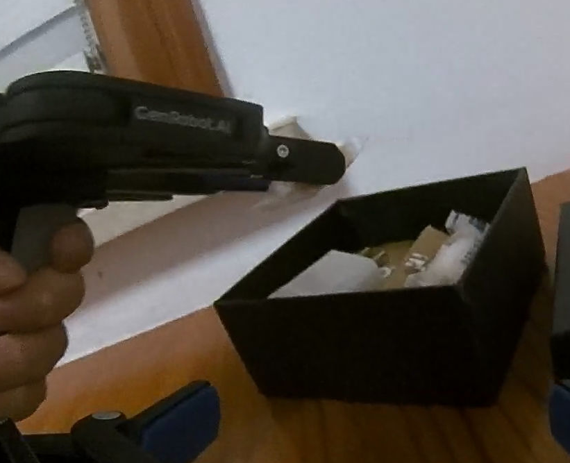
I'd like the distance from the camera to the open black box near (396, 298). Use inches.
7.2in.
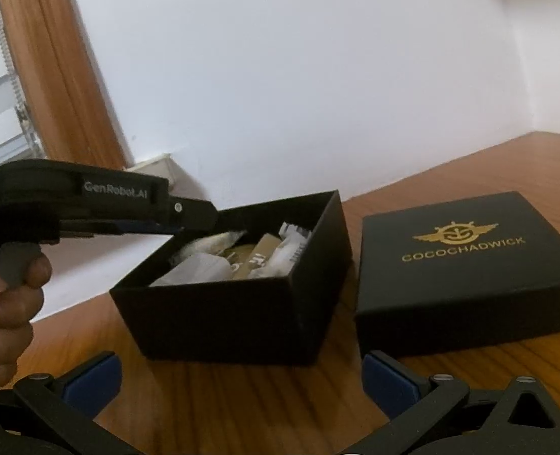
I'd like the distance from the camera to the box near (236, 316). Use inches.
7.7in.
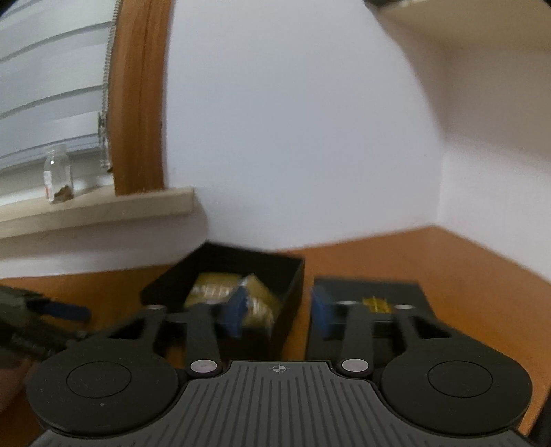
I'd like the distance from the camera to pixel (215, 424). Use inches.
1.5in.
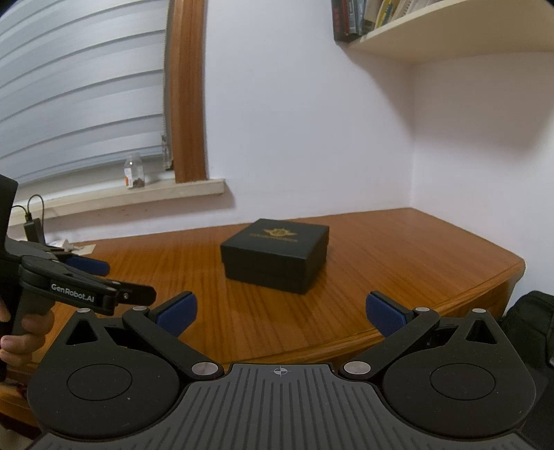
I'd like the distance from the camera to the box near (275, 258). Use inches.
13.3in.
